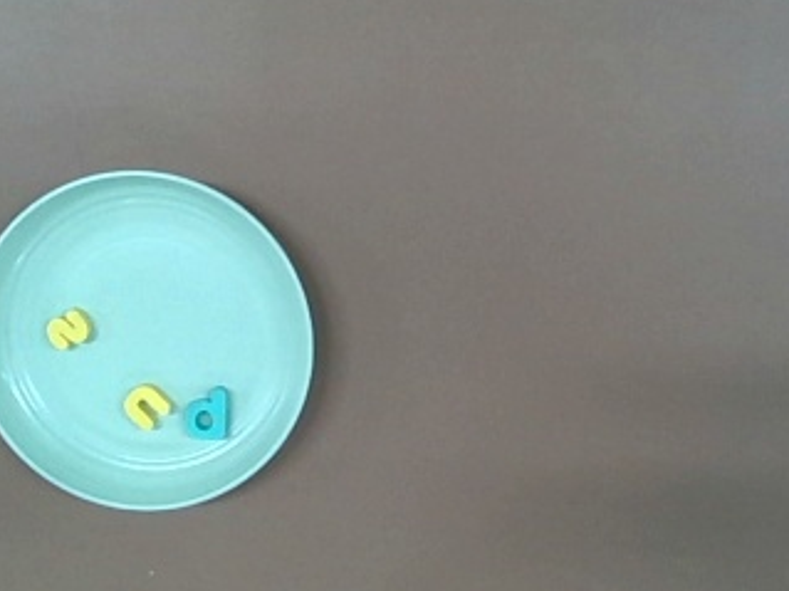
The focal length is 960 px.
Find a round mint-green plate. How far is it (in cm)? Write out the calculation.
Position in the image: (186, 288)
Edges: (140, 171), (140, 508)
Size in the image = 508 - 171 = 337 px
Actual size ≈ 19.7 cm
Distance from the camera = focal length * actual size / size in the image = 960 * 19.7 / 337 = 56.1 cm
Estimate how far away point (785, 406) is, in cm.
57.2
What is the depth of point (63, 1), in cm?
54.4
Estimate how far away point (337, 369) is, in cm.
57.4
